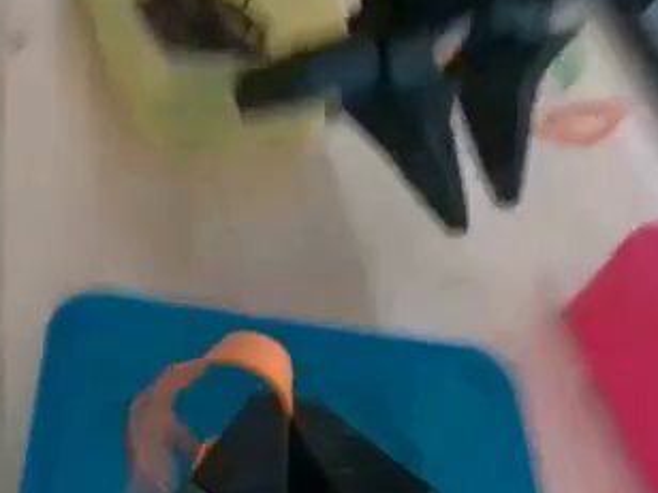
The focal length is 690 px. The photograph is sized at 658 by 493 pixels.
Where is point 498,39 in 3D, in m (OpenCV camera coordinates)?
(0.069, -0.086, 0.313)

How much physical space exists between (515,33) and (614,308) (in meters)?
0.153

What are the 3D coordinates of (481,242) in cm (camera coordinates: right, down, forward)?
(8.9, -0.1, 43.2)

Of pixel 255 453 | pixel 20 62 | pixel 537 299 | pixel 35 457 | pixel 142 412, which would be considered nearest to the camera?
pixel 255 453

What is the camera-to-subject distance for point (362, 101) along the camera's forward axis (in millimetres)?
288

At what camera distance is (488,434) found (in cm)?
28.8

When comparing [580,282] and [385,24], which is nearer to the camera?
[385,24]

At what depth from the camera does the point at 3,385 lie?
0.890 ft

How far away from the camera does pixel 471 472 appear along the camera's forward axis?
0.292 metres

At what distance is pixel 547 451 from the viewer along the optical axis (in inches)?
14.25

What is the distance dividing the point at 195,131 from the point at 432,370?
183mm

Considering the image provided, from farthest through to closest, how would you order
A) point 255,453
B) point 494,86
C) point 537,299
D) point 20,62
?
point 537,299
point 20,62
point 494,86
point 255,453

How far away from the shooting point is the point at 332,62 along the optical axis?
0.839 ft

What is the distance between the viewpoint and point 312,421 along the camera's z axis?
0.092m

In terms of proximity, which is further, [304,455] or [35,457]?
[35,457]

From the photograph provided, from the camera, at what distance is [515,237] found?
44.6 centimetres

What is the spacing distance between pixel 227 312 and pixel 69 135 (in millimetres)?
165

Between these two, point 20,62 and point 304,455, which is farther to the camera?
point 20,62

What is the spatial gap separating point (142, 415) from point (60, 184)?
132mm

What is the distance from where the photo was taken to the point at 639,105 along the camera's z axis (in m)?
0.591

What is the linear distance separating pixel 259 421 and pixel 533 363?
326 millimetres

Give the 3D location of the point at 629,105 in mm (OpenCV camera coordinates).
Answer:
(228, -107, 585)

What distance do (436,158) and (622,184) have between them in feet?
0.880
